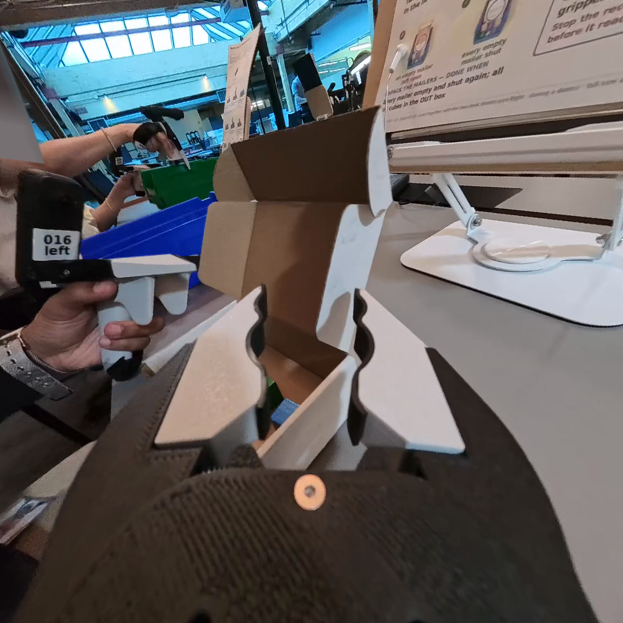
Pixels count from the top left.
**Question:** Estimate how far the surface at (565, 455) lies from the surface at (553, 549) in the physical scene.
**Answer:** Close to 15.8 centimeters.

**Question:** When you look at this picture and think about how far things are from the camera, which would you say is nearer, the surface at (478, 249) or the surface at (175, 319)?
**Answer:** The surface at (478, 249), I think.

**Question:** Who is nearer to the camera, the surface at (553, 549) or the surface at (590, 252)?
**Answer:** It's the surface at (553, 549).

**Question:** I'm trying to figure out if the surface at (565, 455) or the surface at (496, 331) is closer to the camera. Which?
**Answer:** The surface at (565, 455) is nearer the lens.

